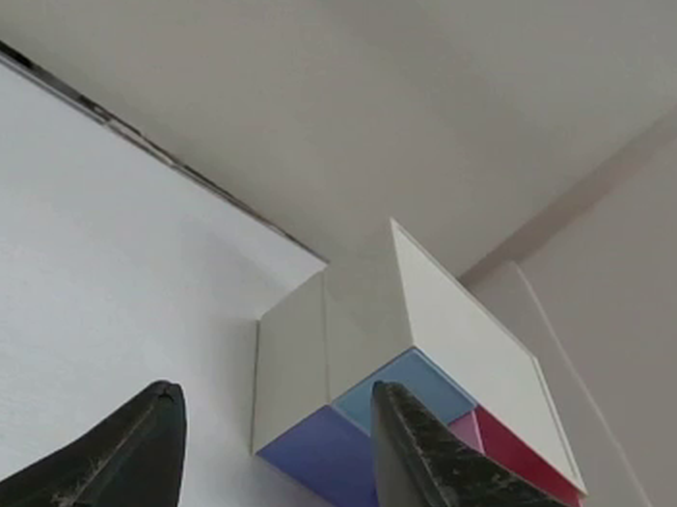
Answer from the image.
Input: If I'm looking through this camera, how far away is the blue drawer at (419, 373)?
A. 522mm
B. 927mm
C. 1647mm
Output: A
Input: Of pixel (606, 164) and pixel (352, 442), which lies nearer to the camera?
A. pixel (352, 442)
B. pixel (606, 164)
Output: A
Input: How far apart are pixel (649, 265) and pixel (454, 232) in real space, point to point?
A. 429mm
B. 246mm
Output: B
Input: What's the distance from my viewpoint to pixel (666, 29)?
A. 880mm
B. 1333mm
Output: A
